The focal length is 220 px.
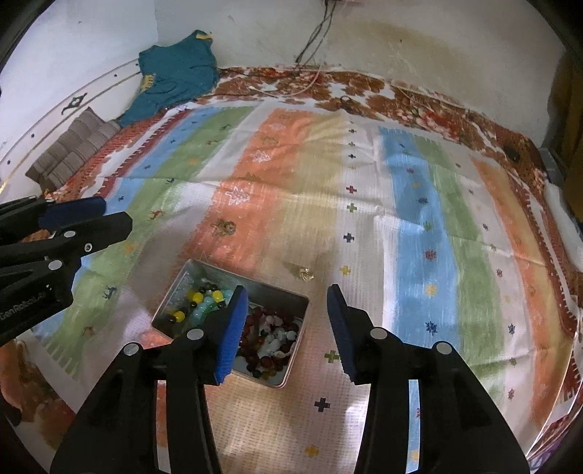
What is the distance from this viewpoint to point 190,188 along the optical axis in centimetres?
36.4

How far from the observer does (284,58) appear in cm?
75.7

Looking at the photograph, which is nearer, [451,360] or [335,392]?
[451,360]

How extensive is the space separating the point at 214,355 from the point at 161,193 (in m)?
0.38

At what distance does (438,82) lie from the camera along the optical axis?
0.62 metres

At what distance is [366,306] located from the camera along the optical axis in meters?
0.25

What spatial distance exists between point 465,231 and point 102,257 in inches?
25.74

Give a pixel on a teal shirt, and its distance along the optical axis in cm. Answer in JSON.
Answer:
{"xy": [175, 73], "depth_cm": 66.5}

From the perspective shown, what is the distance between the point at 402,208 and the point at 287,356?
0.992ft

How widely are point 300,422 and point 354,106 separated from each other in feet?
2.62

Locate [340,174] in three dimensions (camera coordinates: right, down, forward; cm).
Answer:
(9.4, -12.1, 40.5)

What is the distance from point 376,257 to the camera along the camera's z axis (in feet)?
0.96

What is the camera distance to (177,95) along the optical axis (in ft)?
2.17

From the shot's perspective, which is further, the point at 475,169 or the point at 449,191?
the point at 475,169

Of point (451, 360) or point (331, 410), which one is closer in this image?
point (451, 360)

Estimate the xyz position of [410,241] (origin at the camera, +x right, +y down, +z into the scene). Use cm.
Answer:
(18.8, 0.4, 31.6)

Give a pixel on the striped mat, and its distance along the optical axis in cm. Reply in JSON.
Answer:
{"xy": [364, 182], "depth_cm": 39.2}

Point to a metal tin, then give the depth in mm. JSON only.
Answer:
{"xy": [274, 379], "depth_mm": 206}

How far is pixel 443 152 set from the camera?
0.50 metres

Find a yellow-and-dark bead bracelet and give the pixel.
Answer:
(199, 297)

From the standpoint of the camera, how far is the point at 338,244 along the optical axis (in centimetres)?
31.4
